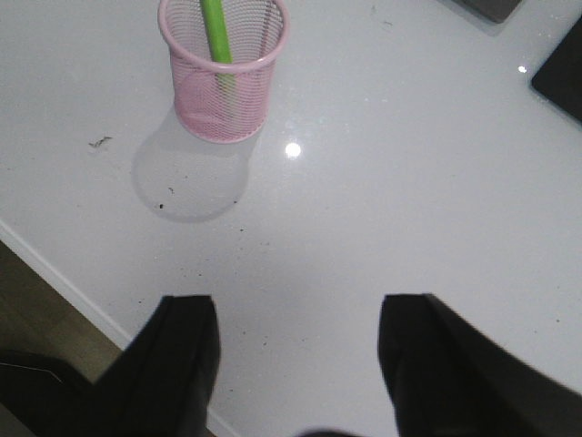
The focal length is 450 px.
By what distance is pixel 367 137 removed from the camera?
1.362ft

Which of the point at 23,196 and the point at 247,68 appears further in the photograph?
the point at 23,196

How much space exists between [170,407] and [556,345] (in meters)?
0.377

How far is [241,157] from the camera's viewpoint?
384mm

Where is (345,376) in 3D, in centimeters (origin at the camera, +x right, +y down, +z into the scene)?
(4.1, 12.1, 32.4)

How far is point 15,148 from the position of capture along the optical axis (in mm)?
353

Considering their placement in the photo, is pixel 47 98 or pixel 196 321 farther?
pixel 47 98

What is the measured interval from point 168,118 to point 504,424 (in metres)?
0.362

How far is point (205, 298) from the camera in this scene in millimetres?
111

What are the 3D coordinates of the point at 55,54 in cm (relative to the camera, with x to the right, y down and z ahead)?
(-20.3, -13.4, 39.5)

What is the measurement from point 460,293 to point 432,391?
307mm

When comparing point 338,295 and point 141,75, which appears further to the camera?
point 141,75

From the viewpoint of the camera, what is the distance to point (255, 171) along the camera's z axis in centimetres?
38.1

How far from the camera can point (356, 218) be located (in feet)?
1.241

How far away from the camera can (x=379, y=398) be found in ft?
1.055

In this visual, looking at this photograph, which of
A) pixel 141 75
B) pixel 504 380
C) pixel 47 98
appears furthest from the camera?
pixel 141 75

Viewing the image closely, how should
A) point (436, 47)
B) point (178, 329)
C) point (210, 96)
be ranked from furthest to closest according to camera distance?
point (436, 47)
point (210, 96)
point (178, 329)

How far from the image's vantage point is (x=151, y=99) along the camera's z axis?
392mm

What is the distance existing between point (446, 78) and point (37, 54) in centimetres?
38.6

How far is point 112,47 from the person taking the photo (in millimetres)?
408

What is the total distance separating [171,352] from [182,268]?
0.255 meters

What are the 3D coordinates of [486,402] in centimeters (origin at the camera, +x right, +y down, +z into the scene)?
(3.3, 3.3, 7.6)

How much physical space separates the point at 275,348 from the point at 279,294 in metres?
0.039
